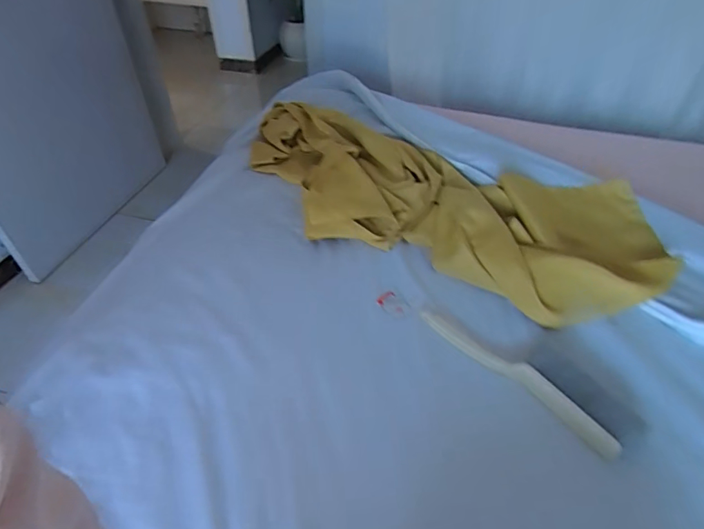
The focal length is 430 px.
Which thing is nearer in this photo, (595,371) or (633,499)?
(633,499)

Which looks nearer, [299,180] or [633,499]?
[633,499]

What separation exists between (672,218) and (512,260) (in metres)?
0.379

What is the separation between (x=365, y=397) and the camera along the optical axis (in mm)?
561

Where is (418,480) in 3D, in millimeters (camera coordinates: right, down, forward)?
(76, 250, 501)

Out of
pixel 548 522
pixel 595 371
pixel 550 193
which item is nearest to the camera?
pixel 548 522

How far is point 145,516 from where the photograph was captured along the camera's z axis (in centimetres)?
45.9

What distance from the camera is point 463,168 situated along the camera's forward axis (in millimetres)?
940

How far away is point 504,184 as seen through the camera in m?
0.846

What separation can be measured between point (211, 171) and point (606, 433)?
873 mm

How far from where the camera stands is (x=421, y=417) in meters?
0.541

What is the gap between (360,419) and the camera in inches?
21.31

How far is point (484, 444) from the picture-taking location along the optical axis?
1.700 feet

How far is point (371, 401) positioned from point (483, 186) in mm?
513

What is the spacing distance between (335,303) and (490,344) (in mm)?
236

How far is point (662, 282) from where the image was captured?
0.654 m

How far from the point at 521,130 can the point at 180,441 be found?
1.140 m

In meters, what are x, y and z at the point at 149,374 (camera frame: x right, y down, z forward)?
(-0.267, 0.145, 0.572)

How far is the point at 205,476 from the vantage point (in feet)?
1.620

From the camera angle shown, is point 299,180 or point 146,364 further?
point 299,180

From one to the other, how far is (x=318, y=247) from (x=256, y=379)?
0.875ft

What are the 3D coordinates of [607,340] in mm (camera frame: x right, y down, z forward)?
(357, 106, 605)

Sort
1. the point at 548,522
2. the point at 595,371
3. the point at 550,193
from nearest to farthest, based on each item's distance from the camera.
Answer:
the point at 548,522 → the point at 595,371 → the point at 550,193
